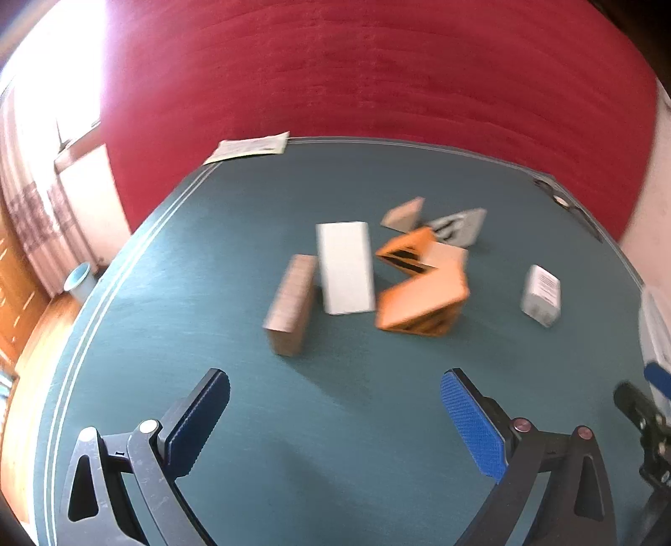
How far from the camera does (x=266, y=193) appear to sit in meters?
0.28

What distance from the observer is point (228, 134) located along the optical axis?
0.45 metres

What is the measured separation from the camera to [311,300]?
0.546ft

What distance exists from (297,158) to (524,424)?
41.4 cm

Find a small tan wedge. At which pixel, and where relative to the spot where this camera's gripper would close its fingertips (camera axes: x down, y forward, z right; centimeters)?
(403, 215), offset (-10.5, 8.6, 5.9)

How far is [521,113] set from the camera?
0.35 m

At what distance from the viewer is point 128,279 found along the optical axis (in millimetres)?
195

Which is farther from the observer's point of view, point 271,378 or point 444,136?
point 444,136

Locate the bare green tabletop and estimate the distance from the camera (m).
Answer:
[176,319], 0.166 m

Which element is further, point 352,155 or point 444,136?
point 444,136

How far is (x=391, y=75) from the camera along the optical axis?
358mm

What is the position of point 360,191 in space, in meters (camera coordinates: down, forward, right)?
(-0.120, 0.284, 0.027)

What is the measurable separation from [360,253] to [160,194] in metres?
0.68

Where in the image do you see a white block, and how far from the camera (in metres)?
[346, 269], 0.167 metres

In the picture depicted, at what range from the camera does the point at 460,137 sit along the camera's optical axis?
1.407 ft

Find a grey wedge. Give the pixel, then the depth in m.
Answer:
[459,227], 0.194 m

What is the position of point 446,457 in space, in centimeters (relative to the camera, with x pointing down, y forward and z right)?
(8.4, 10.8, 5.7)

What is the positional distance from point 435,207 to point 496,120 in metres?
0.38

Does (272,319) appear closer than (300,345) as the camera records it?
Yes

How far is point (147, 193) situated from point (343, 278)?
0.72 m

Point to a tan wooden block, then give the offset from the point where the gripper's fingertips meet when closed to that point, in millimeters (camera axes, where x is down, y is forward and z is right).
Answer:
(291, 298), offset (-33, 12, -25)

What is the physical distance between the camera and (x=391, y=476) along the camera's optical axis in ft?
0.34
